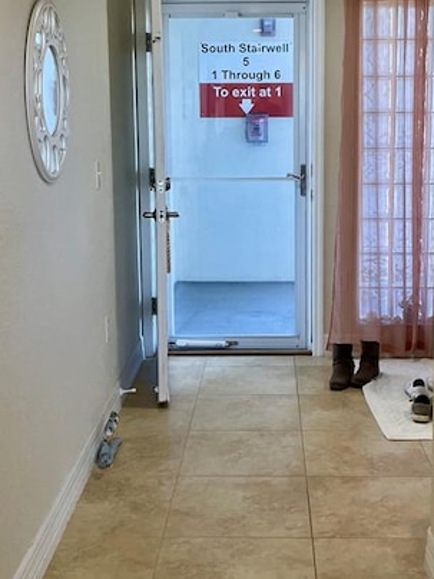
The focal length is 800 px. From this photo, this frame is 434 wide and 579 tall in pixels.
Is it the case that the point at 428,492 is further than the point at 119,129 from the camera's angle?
No

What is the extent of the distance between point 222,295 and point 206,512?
2.06 meters

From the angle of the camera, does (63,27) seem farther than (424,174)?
No

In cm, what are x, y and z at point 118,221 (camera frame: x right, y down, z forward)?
(-49, -34, 396)

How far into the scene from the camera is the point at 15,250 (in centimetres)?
227

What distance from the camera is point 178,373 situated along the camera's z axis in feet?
14.7

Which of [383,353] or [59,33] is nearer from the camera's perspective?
[59,33]

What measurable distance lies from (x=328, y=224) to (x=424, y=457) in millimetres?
1590

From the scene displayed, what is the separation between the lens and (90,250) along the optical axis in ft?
10.8

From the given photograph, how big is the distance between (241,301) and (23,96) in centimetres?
279

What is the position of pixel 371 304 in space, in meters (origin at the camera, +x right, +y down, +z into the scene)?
(0.86, 0.08, 4.40)

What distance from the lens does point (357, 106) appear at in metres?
4.21

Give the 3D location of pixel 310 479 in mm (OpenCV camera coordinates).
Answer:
(368, 739, 3199)

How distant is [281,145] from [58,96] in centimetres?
212

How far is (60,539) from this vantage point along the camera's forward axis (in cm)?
279

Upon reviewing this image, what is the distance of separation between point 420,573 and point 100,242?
1829 mm

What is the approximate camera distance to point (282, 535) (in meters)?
2.80

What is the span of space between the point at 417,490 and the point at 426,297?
5.14 feet

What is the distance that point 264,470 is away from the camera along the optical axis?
10.8 ft

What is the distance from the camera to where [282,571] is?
259 cm

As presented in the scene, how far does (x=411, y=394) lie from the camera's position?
153 inches
